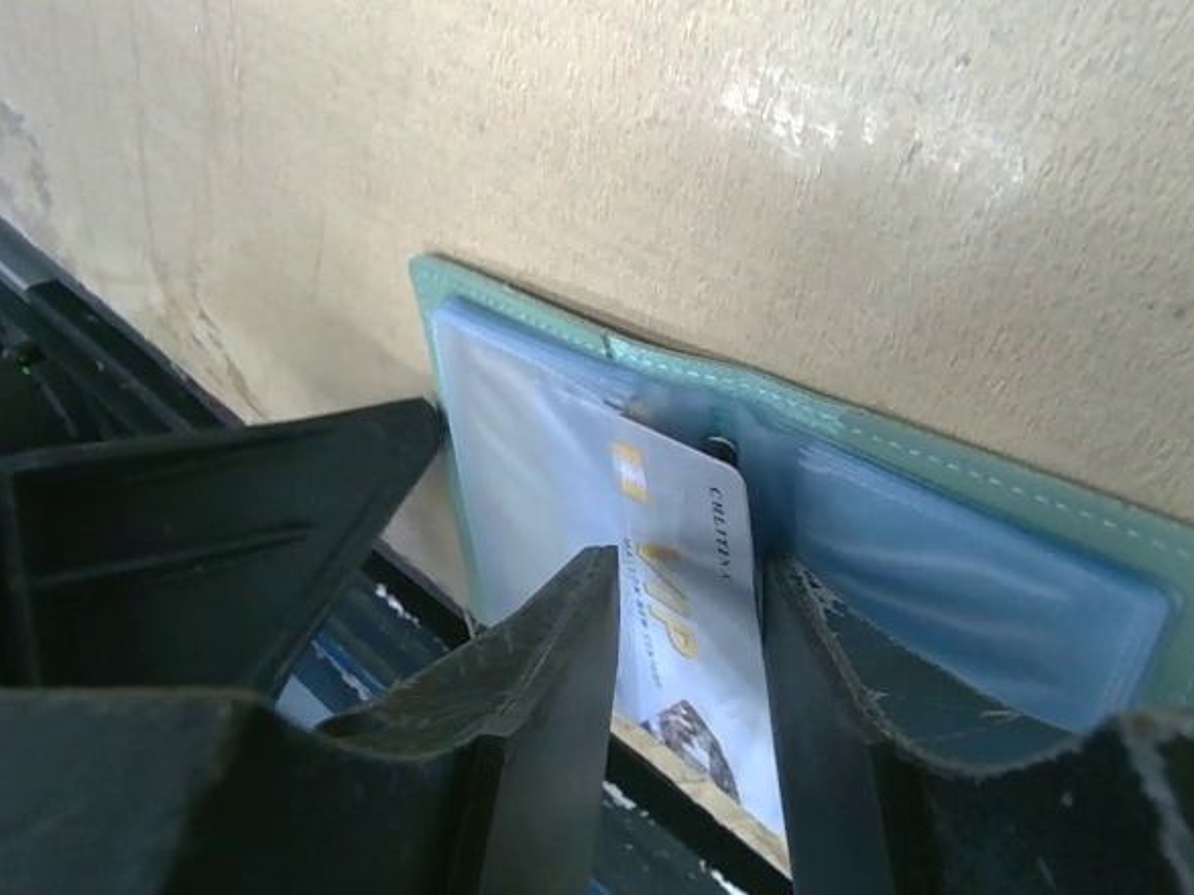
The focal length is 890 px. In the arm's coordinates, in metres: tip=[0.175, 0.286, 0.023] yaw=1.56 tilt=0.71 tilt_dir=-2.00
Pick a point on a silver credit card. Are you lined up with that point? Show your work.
Silver credit card: at (684, 570)
Spot straight below the gripper: (715, 551)
Offset right in the picture ≈ -0.007 m
Offset up in the picture ≈ -0.009 m
Picture right, in the arm's axes = (cos(yaw), sin(yaw)) = (cos(1.56), sin(1.56)) = (0.011, 1.000)
Picture up, in the arm's axes = (-sin(yaw), cos(yaw)) = (-1.000, 0.011)
Move = offset right × picture right + offset up × picture up = -0.007 × (0.011, 1.000) + (-0.009) × (-1.000, 0.011) = (0.009, -0.007) m
New position = tip + move = (0.175, 0.286) + (0.009, -0.007) = (0.184, 0.279) m
Distance to move = √(0.009² + (-0.007)²) = 0.011 m
Lined up (within 0.02 m)? 0.011 < 0.02, so yes
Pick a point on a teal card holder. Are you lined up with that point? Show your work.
Teal card holder: at (1040, 529)
Spot straight below the gripper: (715, 551)
Offset right in the picture ≈ 0.050 m
Offset up in the picture ≈ 0.023 m
Picture right, in the arm's axes = (cos(yaw), sin(yaw)) = (cos(1.56), sin(1.56)) = (0.011, 1.000)
Picture up, in the arm's axes = (-sin(yaw), cos(yaw)) = (-1.000, 0.011)
Move = offset right × picture right + offset up × picture up = 0.050 × (0.011, 1.000) + 0.023 × (-1.000, 0.011) = (-0.022, 0.050) m
New position = tip + move = (0.175, 0.286) + (-0.022, 0.050) = (0.153, 0.336) m
Distance to move = √((-0.022)² + 0.050²) = 0.055 m
Lined up (within 0.02 m)? 0.055 ≥ 0.02, so no
